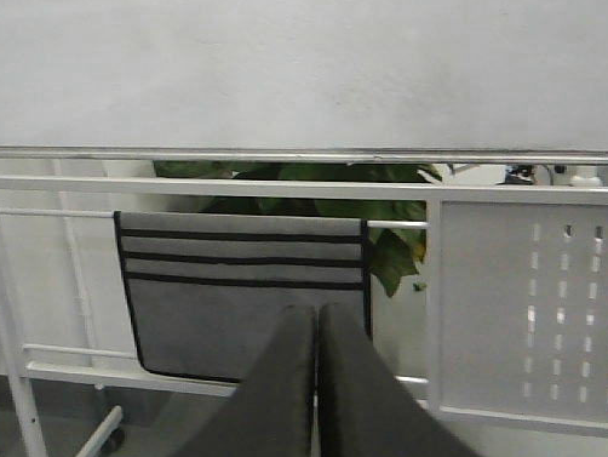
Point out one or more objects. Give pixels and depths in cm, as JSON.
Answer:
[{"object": "whiteboard stand", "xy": [291, 36], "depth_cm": 78.8}, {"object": "grey pocket organiser", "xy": [242, 290], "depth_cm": 94.9}]

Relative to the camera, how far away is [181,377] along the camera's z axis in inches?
41.22

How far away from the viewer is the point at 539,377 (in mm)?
877

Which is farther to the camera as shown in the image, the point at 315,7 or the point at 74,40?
the point at 74,40

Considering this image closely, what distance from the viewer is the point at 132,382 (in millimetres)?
1086

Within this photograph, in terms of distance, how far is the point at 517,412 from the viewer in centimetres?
90.4

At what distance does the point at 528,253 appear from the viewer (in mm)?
815

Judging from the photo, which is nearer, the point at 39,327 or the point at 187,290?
the point at 187,290

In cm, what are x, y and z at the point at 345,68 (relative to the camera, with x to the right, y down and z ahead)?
(5.6, -21.4, 79.0)

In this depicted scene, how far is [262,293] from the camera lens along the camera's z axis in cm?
94.2

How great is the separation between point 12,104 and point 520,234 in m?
0.78

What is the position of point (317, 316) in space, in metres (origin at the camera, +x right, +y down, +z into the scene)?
(0.003, 0.017, 0.113)

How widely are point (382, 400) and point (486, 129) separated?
752 mm

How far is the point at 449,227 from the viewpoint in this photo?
0.82 metres

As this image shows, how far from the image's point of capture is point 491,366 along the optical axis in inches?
34.92

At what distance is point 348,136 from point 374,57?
0.11m

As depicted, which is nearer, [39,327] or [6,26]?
[6,26]

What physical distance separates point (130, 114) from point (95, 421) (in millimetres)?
1002
